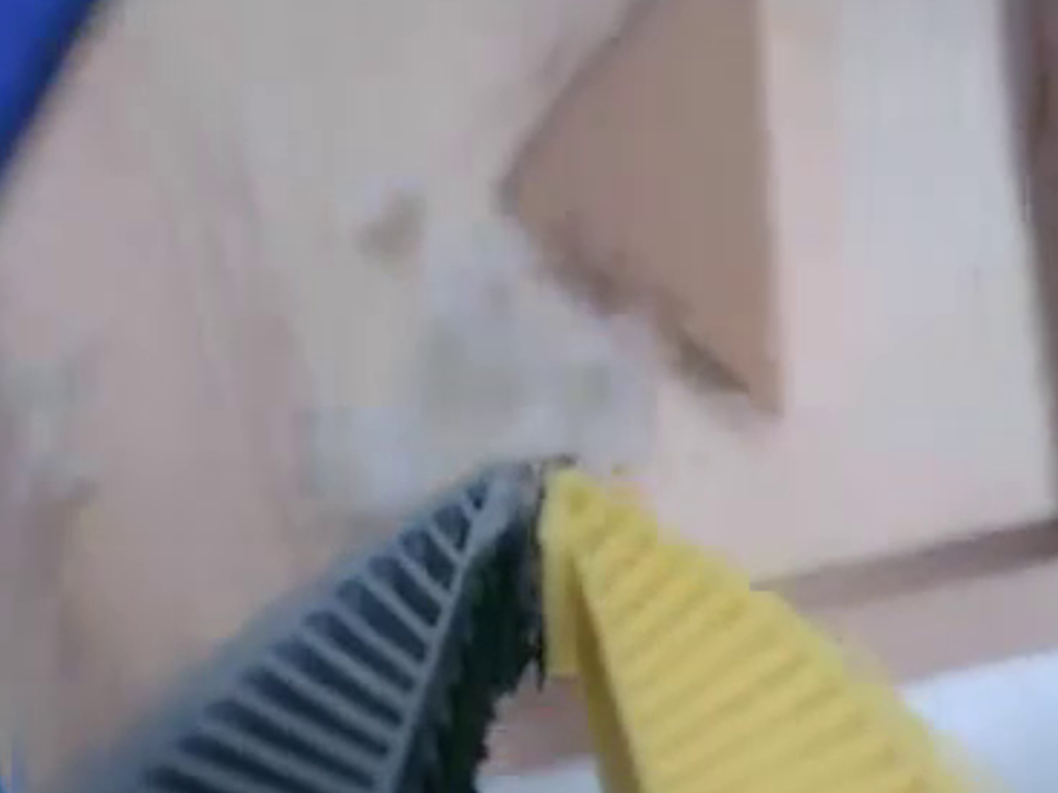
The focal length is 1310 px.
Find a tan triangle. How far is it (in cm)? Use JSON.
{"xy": [641, 180], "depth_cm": 12.3}
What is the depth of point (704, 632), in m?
0.099
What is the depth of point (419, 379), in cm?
12.9
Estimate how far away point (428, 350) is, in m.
0.129
